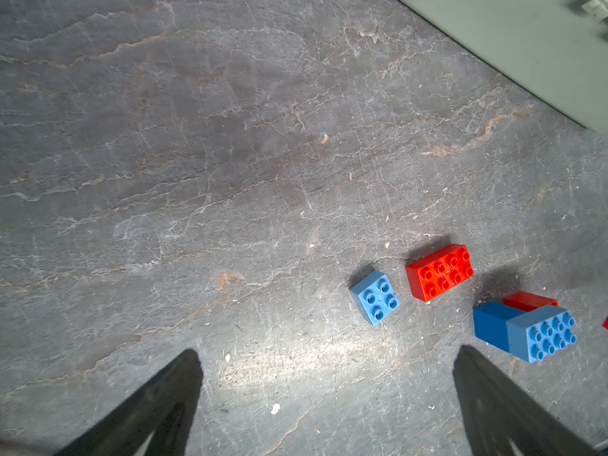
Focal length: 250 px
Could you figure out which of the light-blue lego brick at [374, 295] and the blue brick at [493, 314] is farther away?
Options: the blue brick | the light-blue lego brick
the blue brick

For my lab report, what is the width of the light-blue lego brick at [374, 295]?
34 millimetres

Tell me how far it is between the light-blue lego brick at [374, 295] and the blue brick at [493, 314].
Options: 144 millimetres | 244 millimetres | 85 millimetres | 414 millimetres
144 millimetres

